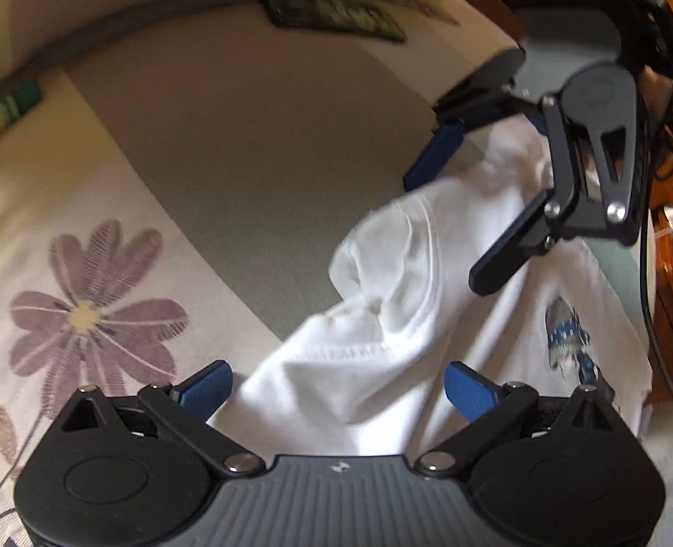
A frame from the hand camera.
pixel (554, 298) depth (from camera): 23.8 centimetres.
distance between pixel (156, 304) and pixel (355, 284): 10.2 centimetres.
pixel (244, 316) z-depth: 15.8 centimetres.
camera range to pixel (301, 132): 21.1 centimetres.
